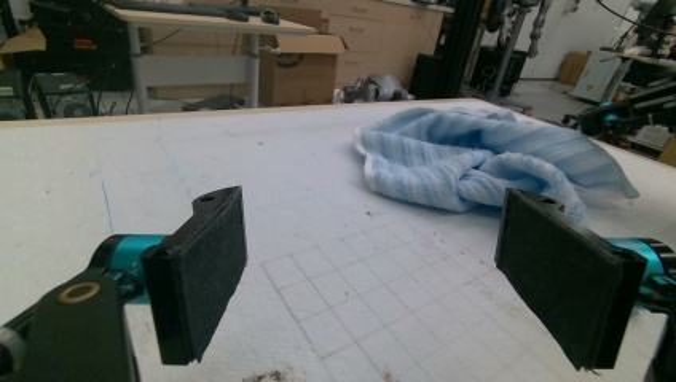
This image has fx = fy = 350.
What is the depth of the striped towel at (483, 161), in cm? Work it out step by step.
Actual size ≈ 25.5 cm
Endpoints: (359, 150), (624, 174)
Size in pixels = √((624 − 359)² + (174 − 150)²) = 266 px
Distance = focal length × actual size / size in pixels = 350 × 25.5 / 266 = 33.6 cm
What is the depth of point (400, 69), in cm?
324.1
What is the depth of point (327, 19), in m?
2.669
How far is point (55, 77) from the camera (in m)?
1.439
